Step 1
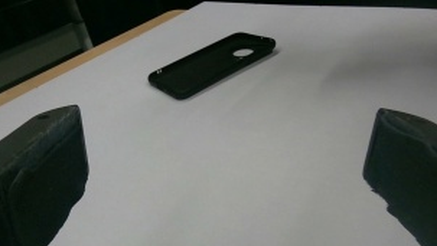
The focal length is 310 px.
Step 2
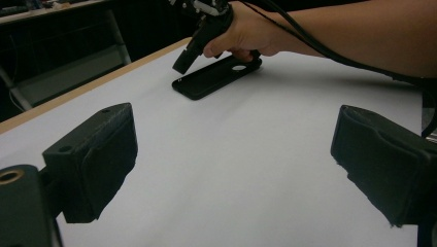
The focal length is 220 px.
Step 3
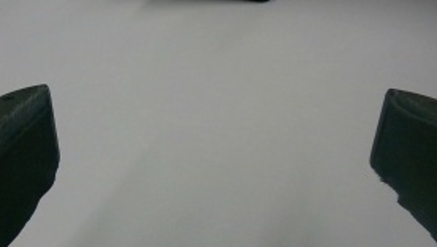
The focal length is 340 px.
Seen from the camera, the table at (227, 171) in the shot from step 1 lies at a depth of 10.0 inches.
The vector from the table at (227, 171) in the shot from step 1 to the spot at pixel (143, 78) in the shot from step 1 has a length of 8.7 inches.
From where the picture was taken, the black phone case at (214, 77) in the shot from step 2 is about 16.1 inches away.
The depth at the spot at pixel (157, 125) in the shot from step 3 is 9.1 inches.
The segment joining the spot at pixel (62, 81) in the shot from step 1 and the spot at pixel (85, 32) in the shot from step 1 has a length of 60.3 inches.
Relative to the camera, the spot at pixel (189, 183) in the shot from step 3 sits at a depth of 7.8 inches.
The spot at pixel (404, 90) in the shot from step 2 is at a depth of 12.4 inches.
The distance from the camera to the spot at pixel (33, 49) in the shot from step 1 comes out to 65.3 inches.
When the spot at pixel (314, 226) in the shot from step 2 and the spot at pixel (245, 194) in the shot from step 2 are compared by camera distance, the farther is the spot at pixel (245, 194) in the shot from step 2.
